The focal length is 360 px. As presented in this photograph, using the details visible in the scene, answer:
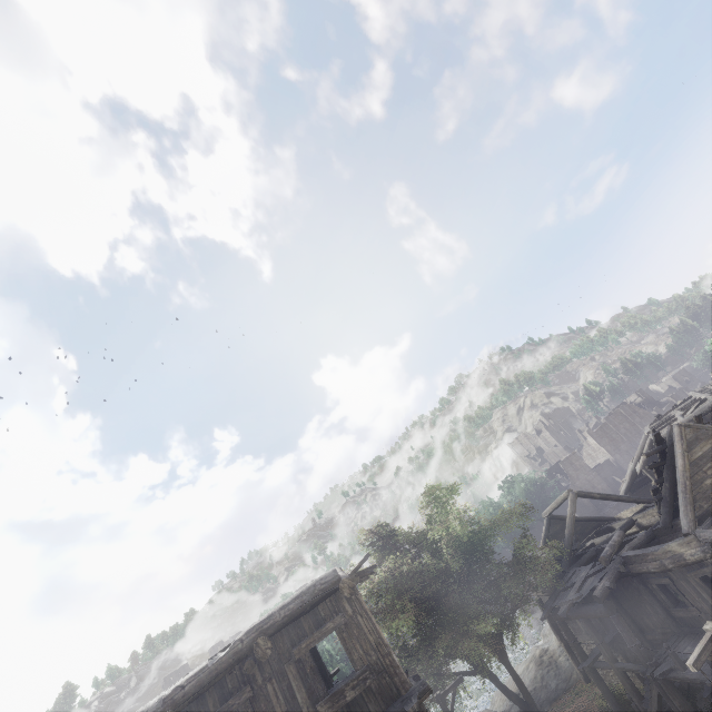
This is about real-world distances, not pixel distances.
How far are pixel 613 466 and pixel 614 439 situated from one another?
5118 mm

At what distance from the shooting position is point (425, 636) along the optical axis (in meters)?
19.7

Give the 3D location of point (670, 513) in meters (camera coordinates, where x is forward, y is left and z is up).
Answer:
(16.45, -14.53, -7.28)

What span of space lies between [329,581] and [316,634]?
3.62ft

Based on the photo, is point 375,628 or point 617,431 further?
point 617,431

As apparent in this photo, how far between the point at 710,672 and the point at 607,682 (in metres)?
11.4

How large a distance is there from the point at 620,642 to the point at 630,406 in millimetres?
68270

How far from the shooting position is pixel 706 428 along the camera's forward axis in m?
16.3

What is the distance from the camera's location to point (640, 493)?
29.5 metres

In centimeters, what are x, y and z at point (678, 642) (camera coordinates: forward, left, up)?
(1455, -1316, -1171)

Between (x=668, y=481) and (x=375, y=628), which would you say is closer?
(x=375, y=628)

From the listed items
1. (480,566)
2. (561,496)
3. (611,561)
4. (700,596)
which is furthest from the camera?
(561,496)

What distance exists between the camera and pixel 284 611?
28.3 feet

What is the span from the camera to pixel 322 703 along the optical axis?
7676mm

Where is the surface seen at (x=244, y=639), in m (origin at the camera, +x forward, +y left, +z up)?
(8.29, 2.60, -6.59)

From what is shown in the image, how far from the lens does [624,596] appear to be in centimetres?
1711

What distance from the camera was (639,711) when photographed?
15.5m

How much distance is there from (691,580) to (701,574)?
0.82 meters

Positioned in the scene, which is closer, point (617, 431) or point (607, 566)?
point (607, 566)

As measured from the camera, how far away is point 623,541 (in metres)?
19.1

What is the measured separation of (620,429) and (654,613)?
65.9 m

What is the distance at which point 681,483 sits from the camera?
14695 mm

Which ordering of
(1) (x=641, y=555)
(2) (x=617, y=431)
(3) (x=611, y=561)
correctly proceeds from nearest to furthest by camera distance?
(1) (x=641, y=555), (3) (x=611, y=561), (2) (x=617, y=431)
